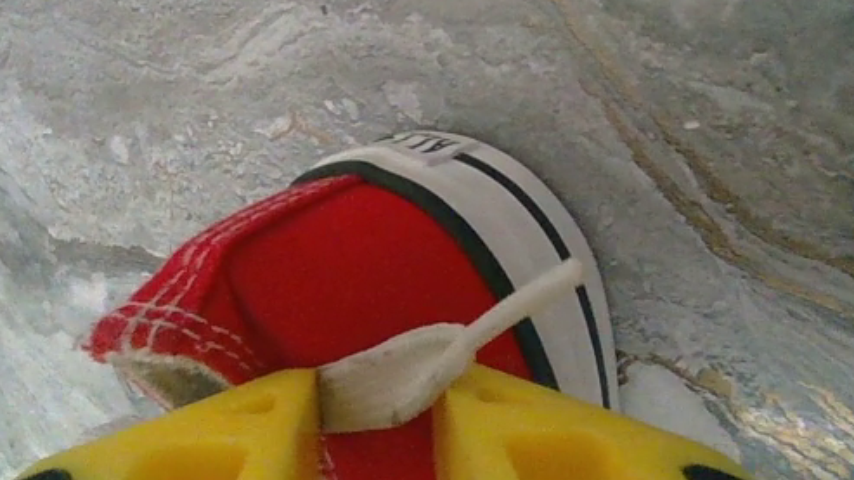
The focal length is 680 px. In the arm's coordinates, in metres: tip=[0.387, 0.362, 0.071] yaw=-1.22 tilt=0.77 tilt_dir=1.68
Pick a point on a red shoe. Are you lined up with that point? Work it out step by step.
Red shoe: pixel (414, 227)
Where the gripper would land if it went straight down: (377, 397)
Gap right in the image ~ -0.005 m, ignoring height (the point only appears right of the landing spot because of the viewpoint)
Gap up in the image ~ 0.019 m
Image right, in the arm's axes = (cos(yaw), sin(yaw)) = (cos(-1.22), sin(-1.22)) = (0.344, -0.939)
Image up, in the arm's axes = (-sin(yaw), cos(yaw)) = (0.939, 0.344)
Move = gap right * image right + gap up * image up = -0.005 * (0.344, -0.939) + 0.019 * (0.939, 0.344) = (0.016, 0.011) m
Target = tip + move = (0.387, 0.362) + (0.016, 0.011) = (0.403, 0.373) m
Length of the move = sqrt(0.016**2 + 0.011**2) = 0.019 m
Lined up (within 0.02 m)? 0.019 < 0.02, so yes
